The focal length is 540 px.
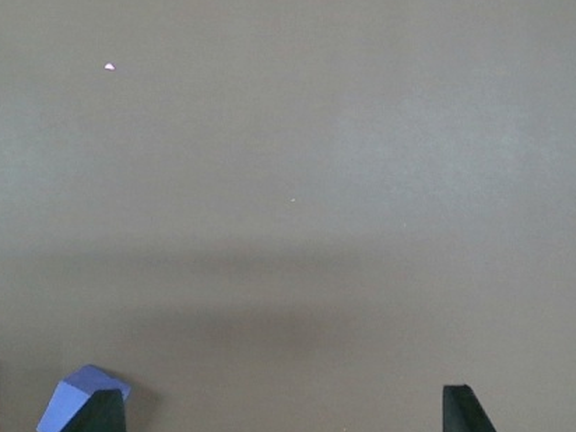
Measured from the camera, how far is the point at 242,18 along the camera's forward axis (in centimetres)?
59.5

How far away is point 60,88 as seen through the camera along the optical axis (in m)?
0.626

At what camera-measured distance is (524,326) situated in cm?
56.7

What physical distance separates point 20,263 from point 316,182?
35.4cm

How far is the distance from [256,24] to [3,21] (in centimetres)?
29.7

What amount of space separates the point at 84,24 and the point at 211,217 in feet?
0.868

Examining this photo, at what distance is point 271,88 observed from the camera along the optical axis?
59.3 centimetres

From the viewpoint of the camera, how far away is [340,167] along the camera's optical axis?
587 millimetres

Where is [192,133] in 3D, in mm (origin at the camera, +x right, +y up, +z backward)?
(-106, 92, -607)

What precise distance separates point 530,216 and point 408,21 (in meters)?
0.247

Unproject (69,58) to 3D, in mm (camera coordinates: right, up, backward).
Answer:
(-249, 181, -624)

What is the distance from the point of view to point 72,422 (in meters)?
0.133

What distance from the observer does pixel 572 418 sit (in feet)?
1.853

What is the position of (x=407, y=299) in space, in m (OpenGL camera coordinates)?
(0.130, -0.090, -0.582)

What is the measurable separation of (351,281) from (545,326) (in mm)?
213

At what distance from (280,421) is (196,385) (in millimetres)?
102

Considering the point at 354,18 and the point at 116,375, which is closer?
the point at 354,18

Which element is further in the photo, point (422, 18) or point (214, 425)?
point (214, 425)

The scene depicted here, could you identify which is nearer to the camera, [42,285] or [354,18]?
[354,18]

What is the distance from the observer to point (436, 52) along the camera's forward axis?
569 millimetres

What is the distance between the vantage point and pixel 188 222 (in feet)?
2.007
